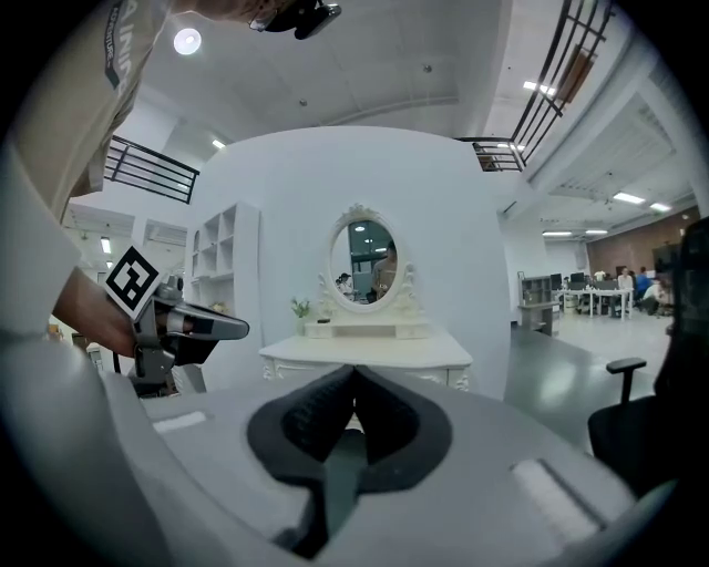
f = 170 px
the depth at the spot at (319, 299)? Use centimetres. 117.3 centimetres.
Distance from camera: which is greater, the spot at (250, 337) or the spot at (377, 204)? The spot at (250, 337).
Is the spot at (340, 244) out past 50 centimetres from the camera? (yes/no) Yes.
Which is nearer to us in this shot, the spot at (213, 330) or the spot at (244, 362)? The spot at (213, 330).
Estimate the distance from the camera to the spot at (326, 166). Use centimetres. 124.8 centimetres.
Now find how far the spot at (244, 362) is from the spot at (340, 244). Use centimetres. 136.2 centimetres.
